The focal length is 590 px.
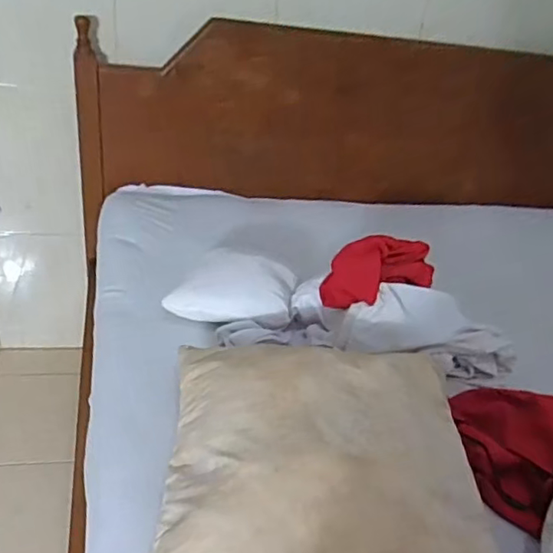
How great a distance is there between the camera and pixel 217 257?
3.957 ft

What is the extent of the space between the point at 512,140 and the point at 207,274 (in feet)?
4.686

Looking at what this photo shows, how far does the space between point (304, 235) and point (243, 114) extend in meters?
0.394

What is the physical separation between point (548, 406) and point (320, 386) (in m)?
0.383

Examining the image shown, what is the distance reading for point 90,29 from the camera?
162.5cm

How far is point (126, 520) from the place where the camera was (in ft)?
2.430

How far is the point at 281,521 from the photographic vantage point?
0.565m

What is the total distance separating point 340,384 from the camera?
2.528ft

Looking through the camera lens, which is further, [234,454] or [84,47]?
[84,47]

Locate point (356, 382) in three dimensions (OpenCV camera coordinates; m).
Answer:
(0.107, 0.150, 0.789)

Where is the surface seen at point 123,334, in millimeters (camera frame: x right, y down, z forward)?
(-289, 118, 1087)

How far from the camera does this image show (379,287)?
1.081 metres

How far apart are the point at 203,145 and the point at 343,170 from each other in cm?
39.5

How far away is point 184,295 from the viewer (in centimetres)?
113.5

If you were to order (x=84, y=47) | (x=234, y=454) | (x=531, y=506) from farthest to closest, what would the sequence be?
1. (x=84, y=47)
2. (x=531, y=506)
3. (x=234, y=454)

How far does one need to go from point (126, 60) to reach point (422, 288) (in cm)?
105.3

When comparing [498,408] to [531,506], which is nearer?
[531,506]

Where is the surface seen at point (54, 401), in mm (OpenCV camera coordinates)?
(-646, 369, 1620)

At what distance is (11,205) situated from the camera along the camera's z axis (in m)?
1.789

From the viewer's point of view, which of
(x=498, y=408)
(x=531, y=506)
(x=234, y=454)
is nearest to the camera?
(x=234, y=454)

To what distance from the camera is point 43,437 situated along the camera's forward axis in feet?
4.923

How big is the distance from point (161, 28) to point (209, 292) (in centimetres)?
83.5
